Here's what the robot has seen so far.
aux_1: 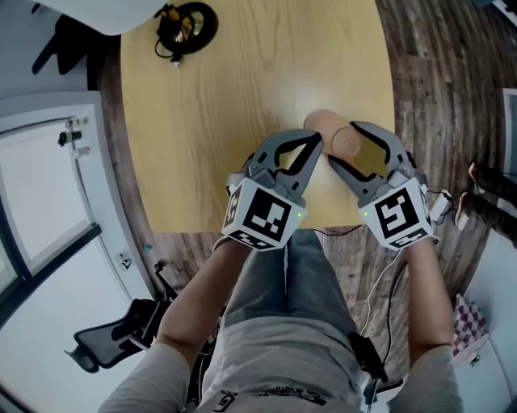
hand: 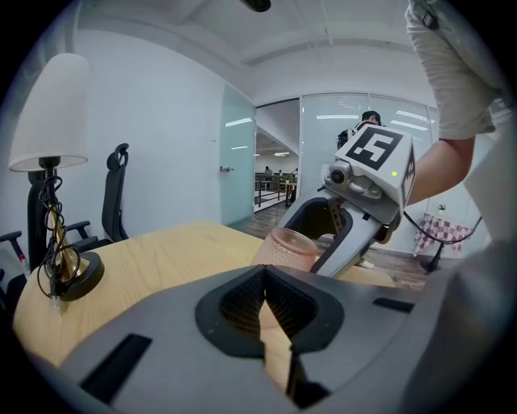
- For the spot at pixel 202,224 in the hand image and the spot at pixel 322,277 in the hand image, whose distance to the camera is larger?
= spot at pixel 202,224 in the hand image
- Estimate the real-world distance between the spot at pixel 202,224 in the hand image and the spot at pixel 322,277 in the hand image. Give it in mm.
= 420
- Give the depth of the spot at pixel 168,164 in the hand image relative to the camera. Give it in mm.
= 1051
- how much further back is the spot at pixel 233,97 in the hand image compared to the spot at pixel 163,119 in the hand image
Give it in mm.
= 648
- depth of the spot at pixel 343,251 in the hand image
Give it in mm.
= 98
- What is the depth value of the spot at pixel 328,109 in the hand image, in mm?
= 1435
